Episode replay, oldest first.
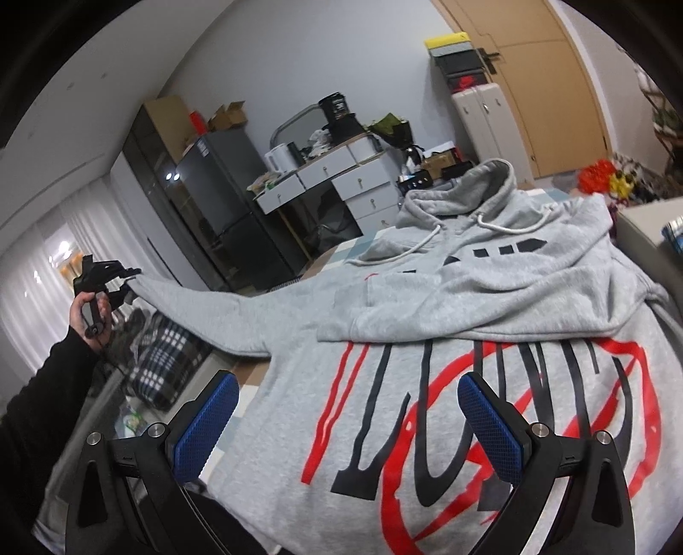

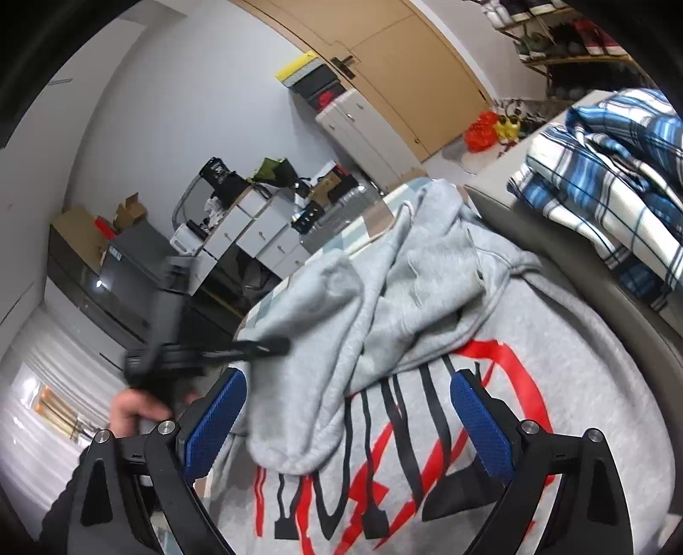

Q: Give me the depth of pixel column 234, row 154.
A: roughly 154.1 cm
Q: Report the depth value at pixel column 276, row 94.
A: roughly 132.8 cm
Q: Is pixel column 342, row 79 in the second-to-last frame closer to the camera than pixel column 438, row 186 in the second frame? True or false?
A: false
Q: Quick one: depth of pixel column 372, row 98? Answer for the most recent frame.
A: roughly 140.2 cm
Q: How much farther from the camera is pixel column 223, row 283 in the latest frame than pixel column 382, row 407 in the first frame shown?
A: 178.8 cm
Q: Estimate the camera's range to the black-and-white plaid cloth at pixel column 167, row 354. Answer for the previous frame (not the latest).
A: roughly 35.6 cm
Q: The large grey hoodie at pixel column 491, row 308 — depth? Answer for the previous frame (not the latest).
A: roughly 23.5 cm
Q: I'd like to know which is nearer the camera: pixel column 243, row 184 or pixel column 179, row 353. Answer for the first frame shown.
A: pixel column 179, row 353
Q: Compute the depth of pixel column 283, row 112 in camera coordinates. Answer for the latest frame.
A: roughly 141.4 cm
